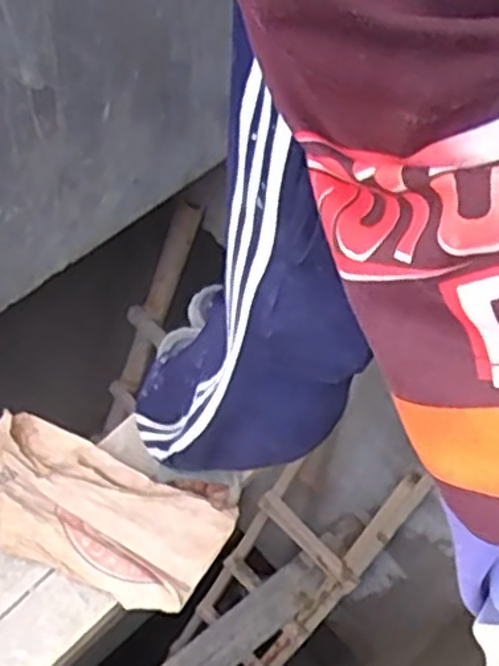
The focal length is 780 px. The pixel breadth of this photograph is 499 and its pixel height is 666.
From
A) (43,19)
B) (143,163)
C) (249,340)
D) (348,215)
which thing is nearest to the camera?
(348,215)

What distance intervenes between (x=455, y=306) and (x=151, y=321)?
263.9cm

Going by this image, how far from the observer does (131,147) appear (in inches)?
50.38

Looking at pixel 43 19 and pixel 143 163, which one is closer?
pixel 43 19

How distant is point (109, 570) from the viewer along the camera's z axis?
1.097 metres

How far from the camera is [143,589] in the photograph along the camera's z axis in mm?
1092

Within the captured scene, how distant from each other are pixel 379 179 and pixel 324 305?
0.418 metres

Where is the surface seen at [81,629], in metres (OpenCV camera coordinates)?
(-0.232, 0.411, 1.069)

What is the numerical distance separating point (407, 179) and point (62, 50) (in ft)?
3.125

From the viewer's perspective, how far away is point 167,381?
1.135 meters

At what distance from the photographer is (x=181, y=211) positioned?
8.321 ft

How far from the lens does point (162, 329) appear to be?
2.820 meters

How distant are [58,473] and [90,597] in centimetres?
18.2

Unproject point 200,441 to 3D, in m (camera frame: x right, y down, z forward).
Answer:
(-0.050, 0.113, 0.805)

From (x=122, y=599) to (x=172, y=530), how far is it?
122 mm

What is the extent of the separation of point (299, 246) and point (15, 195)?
710 millimetres

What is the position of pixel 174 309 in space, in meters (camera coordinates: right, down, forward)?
(-0.264, -0.082, 2.753)

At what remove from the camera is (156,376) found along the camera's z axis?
1.146 meters

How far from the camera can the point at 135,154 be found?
1.304 m

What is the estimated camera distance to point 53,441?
1160 millimetres

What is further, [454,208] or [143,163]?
[143,163]

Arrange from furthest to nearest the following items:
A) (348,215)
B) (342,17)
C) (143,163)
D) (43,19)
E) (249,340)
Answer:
1. (143,163)
2. (43,19)
3. (249,340)
4. (348,215)
5. (342,17)
